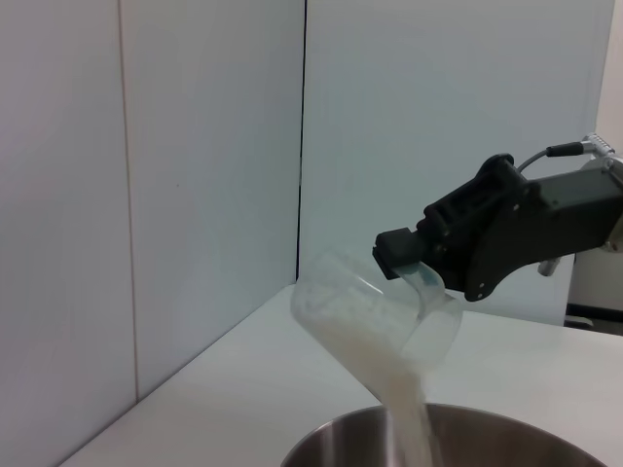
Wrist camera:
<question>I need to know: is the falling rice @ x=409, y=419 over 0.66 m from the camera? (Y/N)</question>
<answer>N</answer>
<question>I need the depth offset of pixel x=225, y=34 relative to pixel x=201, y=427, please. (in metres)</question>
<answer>0.098 m</answer>
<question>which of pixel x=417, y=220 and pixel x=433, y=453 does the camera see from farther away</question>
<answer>pixel x=417, y=220</answer>
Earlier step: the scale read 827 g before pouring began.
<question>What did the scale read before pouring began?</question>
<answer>The scale read 827 g before pouring began.</answer>
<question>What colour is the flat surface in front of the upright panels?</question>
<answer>The flat surface is white.</answer>
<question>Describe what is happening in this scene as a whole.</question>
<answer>A black robotic gripper reaches in from the right and tips a clear cup. Pale contents that look like grain stream out of the cup into a round metal container below. Plain pale panels stand behind a white surface.</answer>
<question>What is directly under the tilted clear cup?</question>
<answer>A round metal container is under the tilted cup.</answer>
